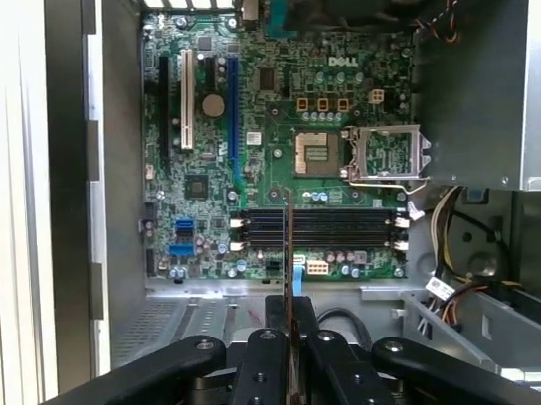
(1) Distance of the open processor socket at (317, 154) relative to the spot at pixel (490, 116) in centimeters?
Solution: Straight line: 15 cm.
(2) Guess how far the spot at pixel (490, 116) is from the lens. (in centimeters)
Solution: Around 26 cm.
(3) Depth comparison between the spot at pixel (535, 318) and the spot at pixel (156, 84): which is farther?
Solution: The spot at pixel (156, 84) is further away.
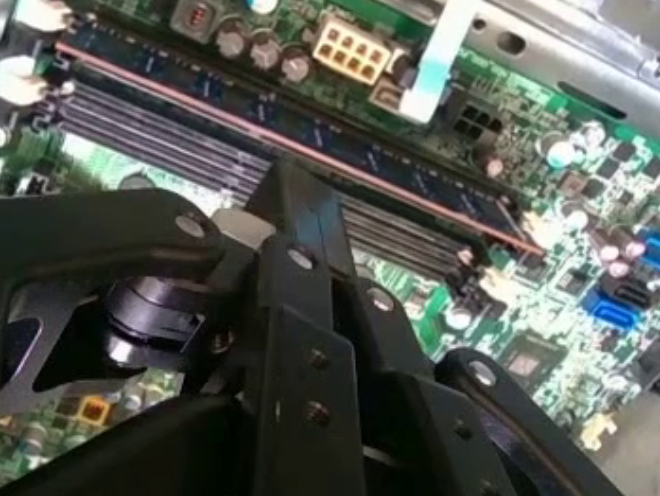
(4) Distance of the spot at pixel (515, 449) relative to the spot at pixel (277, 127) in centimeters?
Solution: Straight line: 10 cm.
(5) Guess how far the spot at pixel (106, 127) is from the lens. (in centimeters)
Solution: Around 20 cm.
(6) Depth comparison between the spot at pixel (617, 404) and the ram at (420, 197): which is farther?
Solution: The spot at pixel (617, 404) is further away.
